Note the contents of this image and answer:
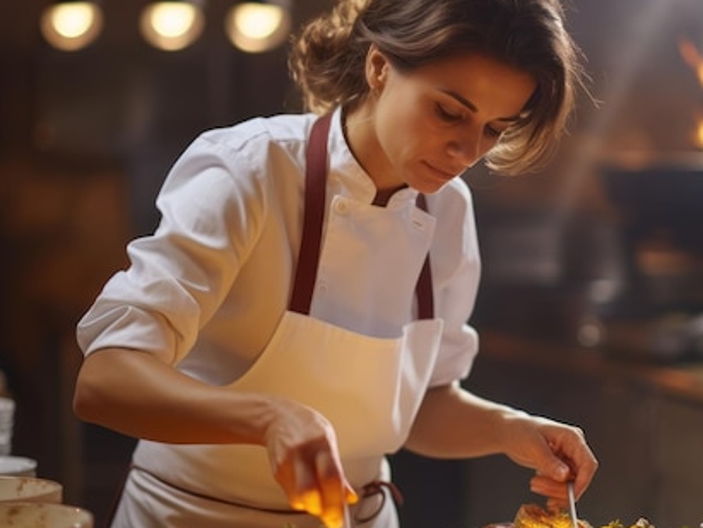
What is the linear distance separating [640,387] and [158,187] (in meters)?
4.06

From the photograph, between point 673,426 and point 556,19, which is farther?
point 673,426

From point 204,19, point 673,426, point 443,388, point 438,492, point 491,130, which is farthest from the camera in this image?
point 204,19

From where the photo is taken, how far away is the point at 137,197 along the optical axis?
28.6ft

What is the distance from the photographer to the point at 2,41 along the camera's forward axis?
371 inches

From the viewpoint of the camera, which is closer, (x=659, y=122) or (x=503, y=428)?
(x=503, y=428)

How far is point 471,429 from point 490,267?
4583 mm

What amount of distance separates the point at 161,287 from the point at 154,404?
0.68 ft

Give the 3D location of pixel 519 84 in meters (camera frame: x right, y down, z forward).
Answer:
(0.27, -0.29, 2.58)

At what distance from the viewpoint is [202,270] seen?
2.59 metres

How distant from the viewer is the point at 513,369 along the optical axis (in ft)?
21.2

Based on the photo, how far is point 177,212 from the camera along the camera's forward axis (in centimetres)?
264

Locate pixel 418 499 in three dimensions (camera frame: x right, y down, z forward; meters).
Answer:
(0.25, 0.90, 6.03)

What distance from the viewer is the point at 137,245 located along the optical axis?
2586mm

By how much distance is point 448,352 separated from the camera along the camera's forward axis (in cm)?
315

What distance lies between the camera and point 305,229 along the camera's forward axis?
284 cm

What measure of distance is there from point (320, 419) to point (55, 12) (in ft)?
19.4

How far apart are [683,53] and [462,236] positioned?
456 cm

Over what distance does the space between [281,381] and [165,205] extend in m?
0.39

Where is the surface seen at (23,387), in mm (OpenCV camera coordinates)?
(-2042, 766, 9919)

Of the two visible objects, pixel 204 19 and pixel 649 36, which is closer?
pixel 649 36

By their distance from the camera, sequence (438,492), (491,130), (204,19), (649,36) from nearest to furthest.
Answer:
(491,130)
(438,492)
(649,36)
(204,19)

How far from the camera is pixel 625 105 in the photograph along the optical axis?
7540 millimetres
